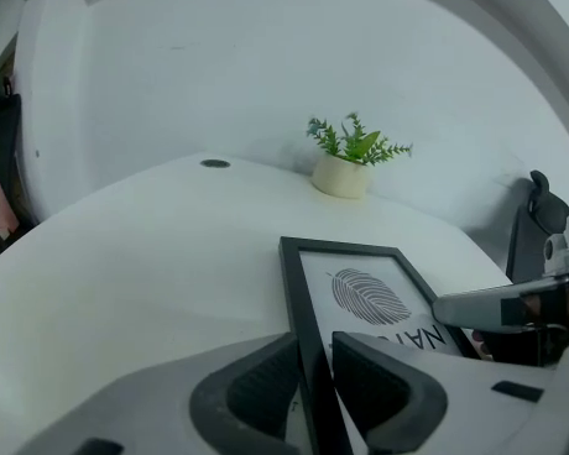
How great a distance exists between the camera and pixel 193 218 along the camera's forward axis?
0.22 meters

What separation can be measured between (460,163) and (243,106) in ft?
2.02

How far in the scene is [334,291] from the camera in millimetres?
140

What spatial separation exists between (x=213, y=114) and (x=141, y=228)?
15.96 inches

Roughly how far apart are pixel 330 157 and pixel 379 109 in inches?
7.81

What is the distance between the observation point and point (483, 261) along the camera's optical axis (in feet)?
0.92

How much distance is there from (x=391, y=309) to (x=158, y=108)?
0.72 meters

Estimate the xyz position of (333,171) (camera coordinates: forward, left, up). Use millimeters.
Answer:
(367, -98, 117)

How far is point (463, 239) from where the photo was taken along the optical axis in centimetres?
36.2

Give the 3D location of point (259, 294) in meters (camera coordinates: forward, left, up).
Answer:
(0.145, 0.021, -0.054)

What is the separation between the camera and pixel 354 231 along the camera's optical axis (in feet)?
0.88

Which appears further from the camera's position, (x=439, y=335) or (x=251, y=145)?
(x=251, y=145)

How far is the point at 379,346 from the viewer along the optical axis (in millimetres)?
74

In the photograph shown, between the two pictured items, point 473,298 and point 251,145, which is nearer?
point 473,298

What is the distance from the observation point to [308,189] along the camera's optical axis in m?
0.39

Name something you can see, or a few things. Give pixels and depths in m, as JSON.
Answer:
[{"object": "small potted plant", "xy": [350, 161], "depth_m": 0.383}]

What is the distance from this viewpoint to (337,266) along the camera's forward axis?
0.523 ft

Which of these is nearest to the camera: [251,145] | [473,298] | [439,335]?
[473,298]
